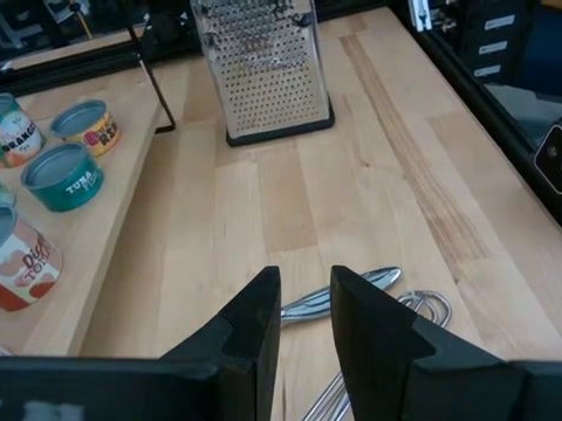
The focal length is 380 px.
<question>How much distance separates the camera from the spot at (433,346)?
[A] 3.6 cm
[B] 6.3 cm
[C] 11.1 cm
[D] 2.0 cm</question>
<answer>[B]</answer>
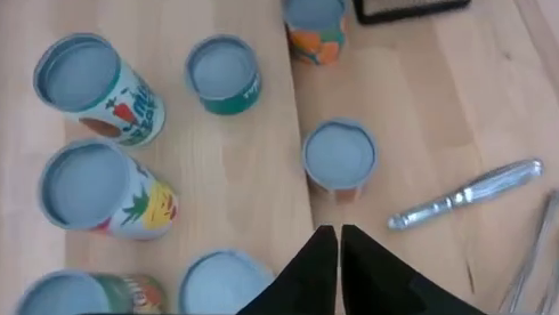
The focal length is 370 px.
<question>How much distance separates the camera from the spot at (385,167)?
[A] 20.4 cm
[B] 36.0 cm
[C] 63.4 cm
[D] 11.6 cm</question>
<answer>[B]</answer>
